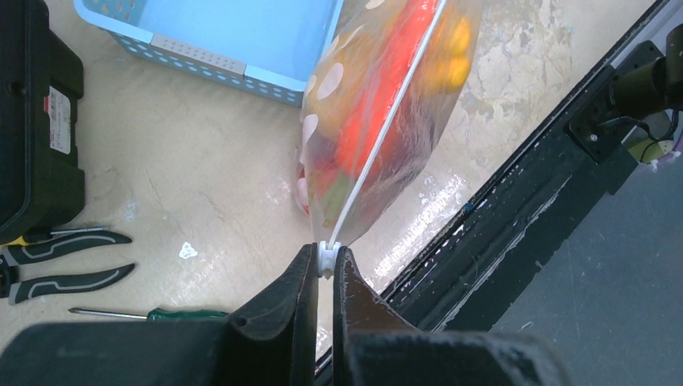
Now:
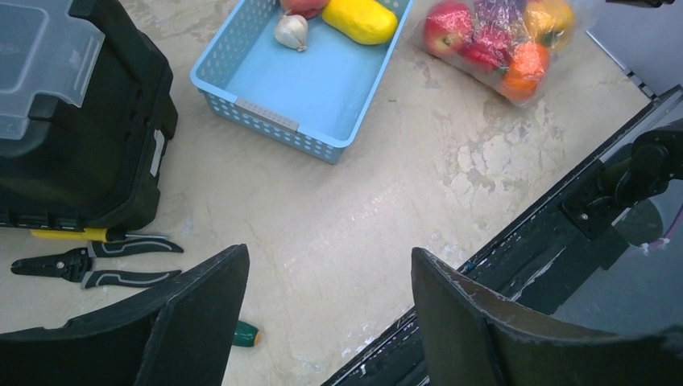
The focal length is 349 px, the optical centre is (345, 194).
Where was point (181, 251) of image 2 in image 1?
[129, 241]
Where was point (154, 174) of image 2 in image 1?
[66, 151]
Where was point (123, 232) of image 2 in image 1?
[47, 229]
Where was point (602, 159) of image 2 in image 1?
[613, 64]
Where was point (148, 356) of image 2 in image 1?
on the gripper
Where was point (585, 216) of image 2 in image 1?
[593, 137]
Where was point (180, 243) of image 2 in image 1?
[125, 231]
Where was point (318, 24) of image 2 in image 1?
out of view
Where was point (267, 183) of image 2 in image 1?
[221, 142]
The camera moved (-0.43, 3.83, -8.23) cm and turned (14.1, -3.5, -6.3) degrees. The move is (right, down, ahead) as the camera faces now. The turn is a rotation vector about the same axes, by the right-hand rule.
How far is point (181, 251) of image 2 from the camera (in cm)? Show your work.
Same point in image 1: (129, 241)
Lens distortion: small
Corrected for the turn = (129, 241) rotated by (-14.1, 3.5, 6.3) degrees = (138, 305)
Parallax in y = 305 - 251 = 54 px
Pixels from centre = 305 - 194 = 111 px
Depth = (focal length · move down - pixels from centre · move ahead) / parallax = (349 · 3.83 - 111 · (-8.23)) / 54 = (1336.67 - (-913.53)) / 54 = 2250.2 / 54 = 41.7 cm
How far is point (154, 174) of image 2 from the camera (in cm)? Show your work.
Same point in image 1: (66, 151)
Lens distortion: small
Corrected for the turn = (66, 151) rotated by (-14.1, 3.5, 6.3) degrees = (103, 209)
Parallax in x = 103 - 154 = -51 px
Pixels from centre = 103 - 345 = -242 px
Depth = (focal length · move right - pixels from centre · move ahead) / parallax = (349 · (-0.43) - (-242) · (-8.23)) / (-51) = (-150.07 - 1991.66) / (-51) = -2141.73 / (-51) = 42.0 cm
